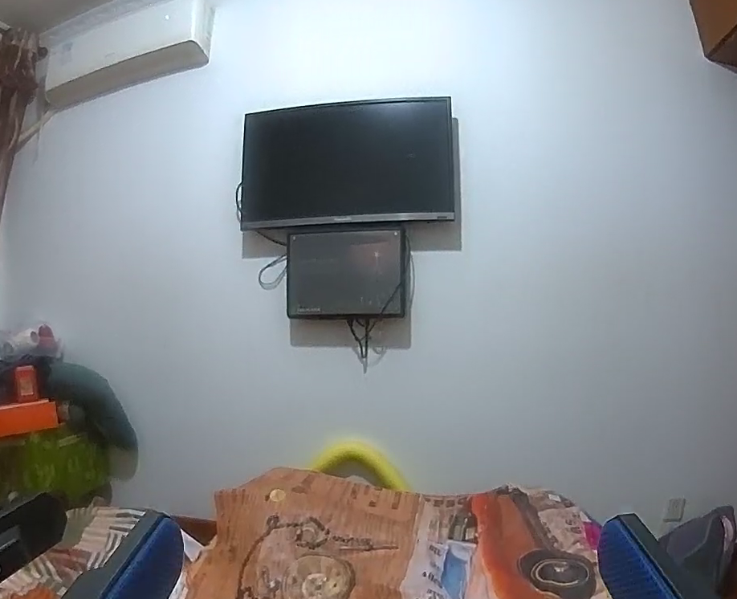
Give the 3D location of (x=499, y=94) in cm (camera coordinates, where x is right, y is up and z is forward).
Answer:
(45.9, 75.6, 164.8)

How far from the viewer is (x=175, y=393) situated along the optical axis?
5.856ft

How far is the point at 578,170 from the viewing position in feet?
5.24

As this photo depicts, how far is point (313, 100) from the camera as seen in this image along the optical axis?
5.738 feet

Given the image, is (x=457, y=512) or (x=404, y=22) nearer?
(x=457, y=512)

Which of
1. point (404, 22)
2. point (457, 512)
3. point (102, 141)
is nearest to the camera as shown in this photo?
point (457, 512)

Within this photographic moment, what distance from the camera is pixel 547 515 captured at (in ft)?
2.88

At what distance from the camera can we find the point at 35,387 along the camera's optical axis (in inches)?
56.78

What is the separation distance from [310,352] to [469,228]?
0.69 m

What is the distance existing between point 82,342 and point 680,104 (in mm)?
2590

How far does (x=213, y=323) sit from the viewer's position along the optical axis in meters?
1.77

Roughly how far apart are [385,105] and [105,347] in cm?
142.8

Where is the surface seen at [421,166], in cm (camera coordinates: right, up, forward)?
(17.3, 44.6, 161.1)

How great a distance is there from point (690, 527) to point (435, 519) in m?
1.08

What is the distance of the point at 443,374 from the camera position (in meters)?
1.64

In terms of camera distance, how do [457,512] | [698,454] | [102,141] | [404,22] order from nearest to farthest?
1. [457,512]
2. [698,454]
3. [404,22]
4. [102,141]

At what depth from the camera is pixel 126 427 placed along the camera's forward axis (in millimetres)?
1724

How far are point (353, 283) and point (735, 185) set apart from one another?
151.1cm

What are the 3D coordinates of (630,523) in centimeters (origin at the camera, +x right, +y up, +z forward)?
(6.6, -5.4, 10.2)

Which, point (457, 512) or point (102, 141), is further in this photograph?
point (102, 141)

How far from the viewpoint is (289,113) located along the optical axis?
1.68 m

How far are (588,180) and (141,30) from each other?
6.146ft

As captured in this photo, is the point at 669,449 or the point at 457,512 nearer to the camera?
the point at 457,512
